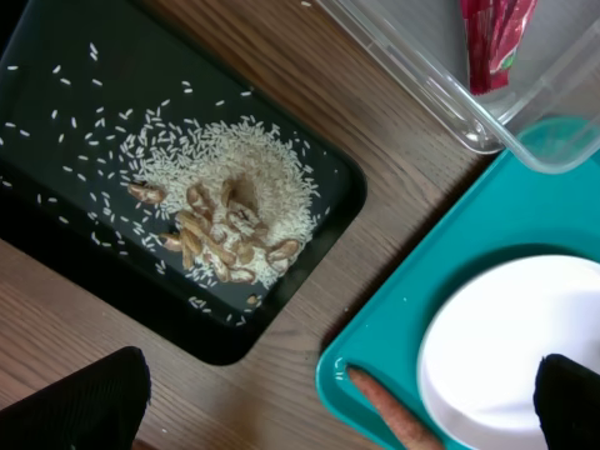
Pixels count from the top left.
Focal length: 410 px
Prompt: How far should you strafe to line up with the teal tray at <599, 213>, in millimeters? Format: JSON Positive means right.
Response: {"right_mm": 196}

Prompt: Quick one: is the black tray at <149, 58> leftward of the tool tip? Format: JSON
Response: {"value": true}

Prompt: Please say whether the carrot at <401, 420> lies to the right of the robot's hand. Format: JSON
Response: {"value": true}

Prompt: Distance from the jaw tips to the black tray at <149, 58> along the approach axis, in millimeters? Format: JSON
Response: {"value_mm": 229}

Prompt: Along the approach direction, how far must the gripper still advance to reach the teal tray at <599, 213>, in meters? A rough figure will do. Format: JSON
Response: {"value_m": 0.21}

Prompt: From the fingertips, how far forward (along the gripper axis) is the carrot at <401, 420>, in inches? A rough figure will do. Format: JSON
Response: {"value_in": 6}

